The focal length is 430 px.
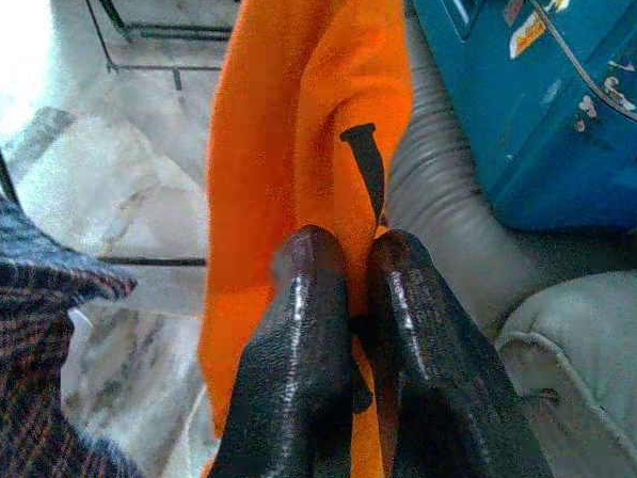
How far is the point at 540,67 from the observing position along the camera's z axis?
363 mm

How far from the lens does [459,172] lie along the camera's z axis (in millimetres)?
496

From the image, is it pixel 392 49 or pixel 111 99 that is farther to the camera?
pixel 111 99

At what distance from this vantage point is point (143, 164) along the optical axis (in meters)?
1.023

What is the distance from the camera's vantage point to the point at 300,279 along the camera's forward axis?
0.072 m

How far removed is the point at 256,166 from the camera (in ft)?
0.374

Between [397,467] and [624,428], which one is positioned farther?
[624,428]

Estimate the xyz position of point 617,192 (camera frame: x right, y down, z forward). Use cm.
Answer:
(25.3, -3.9, 35.9)

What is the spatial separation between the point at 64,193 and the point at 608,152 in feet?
3.321

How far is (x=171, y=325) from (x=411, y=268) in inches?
32.28

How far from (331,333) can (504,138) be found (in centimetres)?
41.5

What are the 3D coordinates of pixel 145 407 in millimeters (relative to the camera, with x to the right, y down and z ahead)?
(-293, 286, 731)

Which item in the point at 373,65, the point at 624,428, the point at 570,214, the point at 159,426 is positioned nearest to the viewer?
the point at 373,65

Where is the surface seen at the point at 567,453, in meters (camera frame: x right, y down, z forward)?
(0.206, 0.178, 0.356)

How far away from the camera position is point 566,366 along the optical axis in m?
0.337

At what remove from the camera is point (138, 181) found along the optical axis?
99.3cm

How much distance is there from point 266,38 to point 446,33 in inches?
19.50

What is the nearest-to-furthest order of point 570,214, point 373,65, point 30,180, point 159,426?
1. point 373,65
2. point 570,214
3. point 159,426
4. point 30,180

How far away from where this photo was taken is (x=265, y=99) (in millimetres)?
105

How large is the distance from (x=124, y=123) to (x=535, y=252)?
1017 mm

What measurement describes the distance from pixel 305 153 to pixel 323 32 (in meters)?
0.026

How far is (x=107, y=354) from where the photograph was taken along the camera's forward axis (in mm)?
776

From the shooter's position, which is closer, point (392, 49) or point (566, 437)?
point (392, 49)
